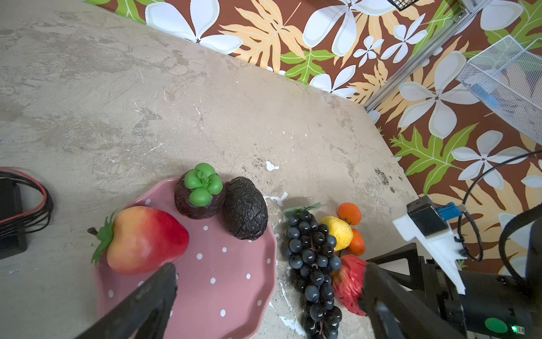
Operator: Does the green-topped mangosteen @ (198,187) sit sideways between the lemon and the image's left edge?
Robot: yes
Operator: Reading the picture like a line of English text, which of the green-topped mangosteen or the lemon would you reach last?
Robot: the lemon
